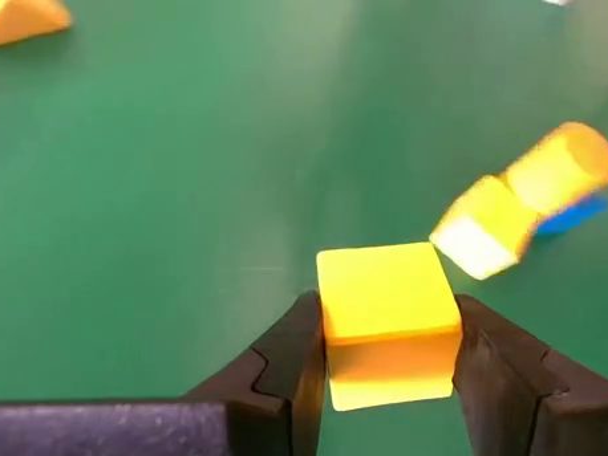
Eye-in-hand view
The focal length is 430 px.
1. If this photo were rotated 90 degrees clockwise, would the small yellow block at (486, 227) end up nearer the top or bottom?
Bottom
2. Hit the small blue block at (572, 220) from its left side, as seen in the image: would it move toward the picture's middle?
No
